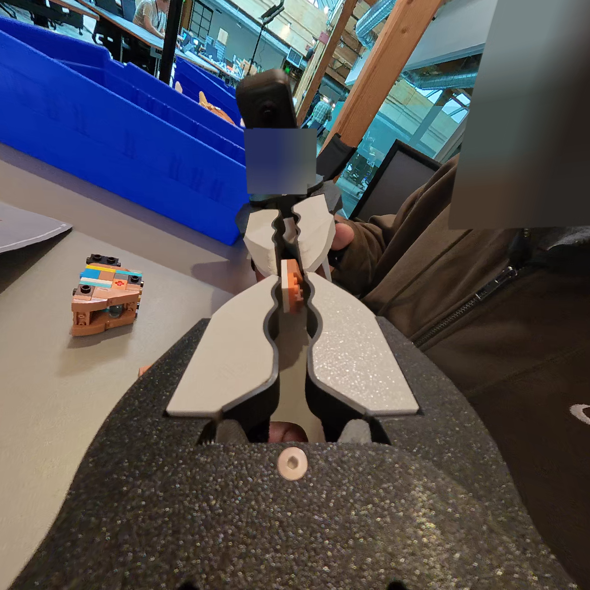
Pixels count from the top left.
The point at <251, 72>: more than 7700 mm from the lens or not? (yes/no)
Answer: no
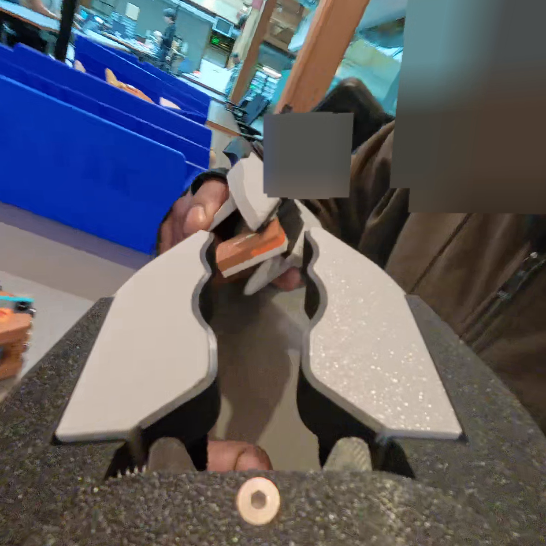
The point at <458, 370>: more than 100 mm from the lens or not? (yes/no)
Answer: no
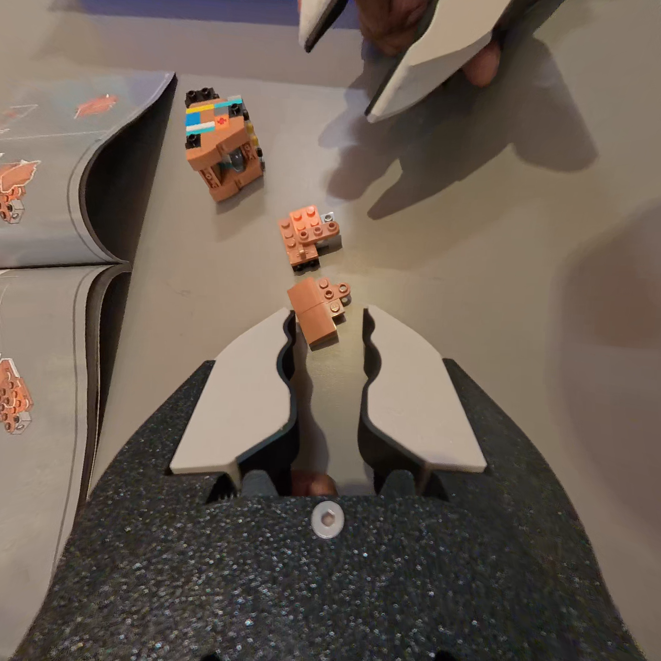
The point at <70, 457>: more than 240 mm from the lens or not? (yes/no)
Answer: no
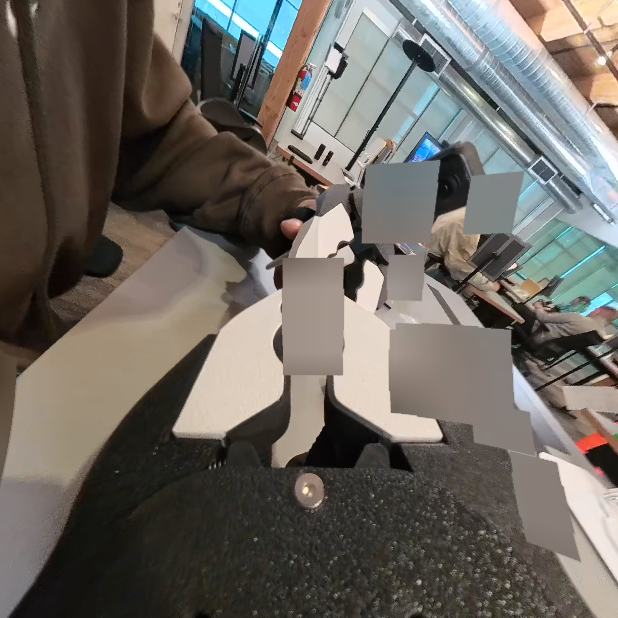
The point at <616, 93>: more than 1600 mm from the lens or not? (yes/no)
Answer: yes
